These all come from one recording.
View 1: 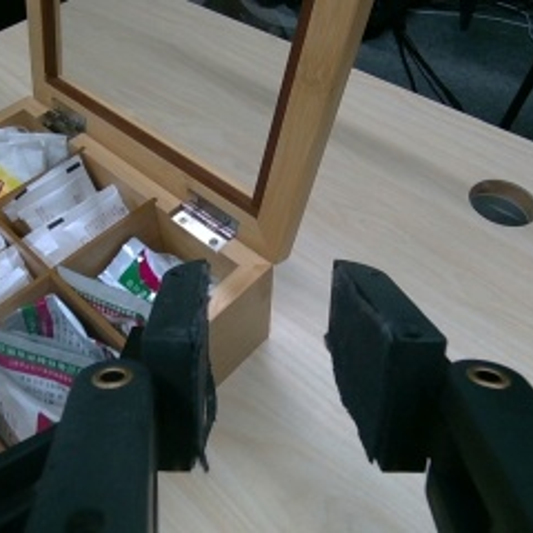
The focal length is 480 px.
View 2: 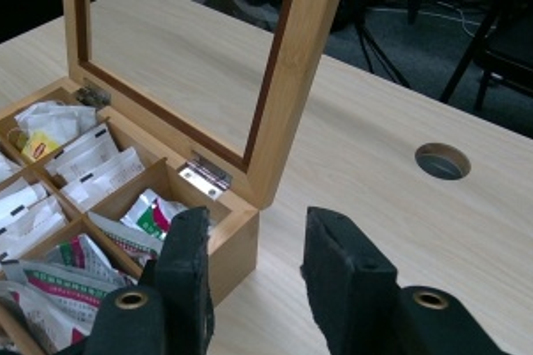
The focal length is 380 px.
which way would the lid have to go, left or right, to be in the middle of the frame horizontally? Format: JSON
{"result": "right"}
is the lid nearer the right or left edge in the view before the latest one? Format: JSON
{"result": "left"}
